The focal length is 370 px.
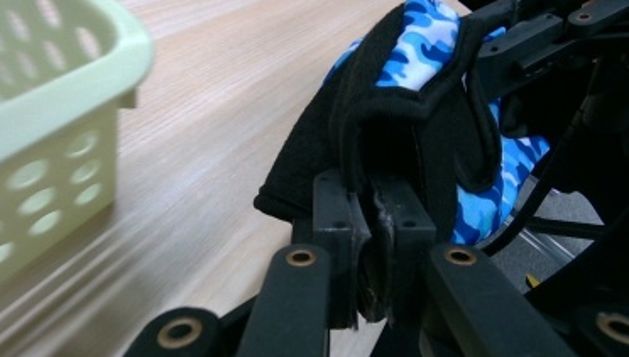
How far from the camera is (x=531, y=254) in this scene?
4.389ft

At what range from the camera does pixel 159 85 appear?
0.20m

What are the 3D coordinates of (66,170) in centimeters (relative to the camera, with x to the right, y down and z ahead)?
(-7.1, -0.2, 10.7)

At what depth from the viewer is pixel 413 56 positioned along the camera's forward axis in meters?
0.09

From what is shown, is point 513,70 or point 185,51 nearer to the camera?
point 513,70

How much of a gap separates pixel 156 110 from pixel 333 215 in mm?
142

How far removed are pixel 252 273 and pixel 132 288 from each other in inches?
1.82

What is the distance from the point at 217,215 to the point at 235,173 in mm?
26

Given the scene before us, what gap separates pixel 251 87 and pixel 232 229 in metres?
0.09

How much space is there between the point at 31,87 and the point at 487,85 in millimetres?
168

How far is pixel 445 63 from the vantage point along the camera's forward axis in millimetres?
97

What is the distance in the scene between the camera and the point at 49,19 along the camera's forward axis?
4.21 inches

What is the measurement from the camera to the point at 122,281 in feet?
0.46

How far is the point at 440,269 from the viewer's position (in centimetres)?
6.4

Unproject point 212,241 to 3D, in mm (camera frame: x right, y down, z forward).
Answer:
(-44, 27, 161)

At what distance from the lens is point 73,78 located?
8.1 cm

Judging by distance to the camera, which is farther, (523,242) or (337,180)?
(523,242)

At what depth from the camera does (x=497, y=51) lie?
0.13 metres

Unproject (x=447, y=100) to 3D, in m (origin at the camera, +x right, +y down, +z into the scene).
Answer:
(0.035, -0.020, 0.094)

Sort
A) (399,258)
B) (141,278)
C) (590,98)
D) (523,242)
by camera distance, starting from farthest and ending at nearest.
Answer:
(523,242)
(590,98)
(141,278)
(399,258)

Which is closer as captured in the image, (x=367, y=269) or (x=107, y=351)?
(x=367, y=269)

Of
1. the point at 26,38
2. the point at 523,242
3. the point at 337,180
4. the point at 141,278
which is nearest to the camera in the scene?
the point at 337,180

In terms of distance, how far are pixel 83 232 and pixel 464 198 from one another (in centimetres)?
13.8
